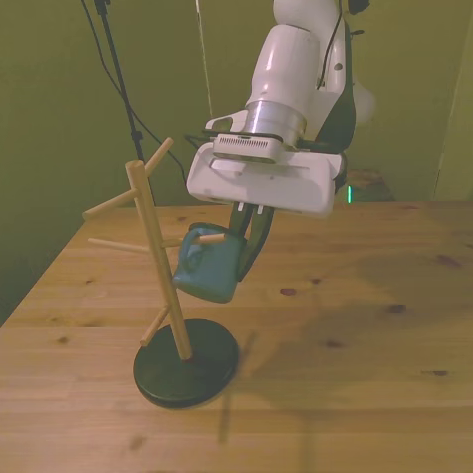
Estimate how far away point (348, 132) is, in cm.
59.1
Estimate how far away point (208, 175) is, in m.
0.525
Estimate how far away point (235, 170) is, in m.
0.514
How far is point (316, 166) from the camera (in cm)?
48.0
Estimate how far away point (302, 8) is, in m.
0.653
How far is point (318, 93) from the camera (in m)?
0.593
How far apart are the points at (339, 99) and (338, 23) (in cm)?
15.8
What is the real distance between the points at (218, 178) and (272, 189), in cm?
7.9
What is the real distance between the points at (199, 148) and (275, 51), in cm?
16.0
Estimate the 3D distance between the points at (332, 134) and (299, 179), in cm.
14.5
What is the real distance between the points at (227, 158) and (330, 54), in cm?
29.5
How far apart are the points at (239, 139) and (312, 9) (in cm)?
29.6
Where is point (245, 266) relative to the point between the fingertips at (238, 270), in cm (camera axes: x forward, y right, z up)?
-1.2, 1.0, 0.6
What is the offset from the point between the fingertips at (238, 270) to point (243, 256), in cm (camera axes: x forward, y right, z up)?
-0.9, 0.7, 1.8
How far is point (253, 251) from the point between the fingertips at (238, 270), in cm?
3.2
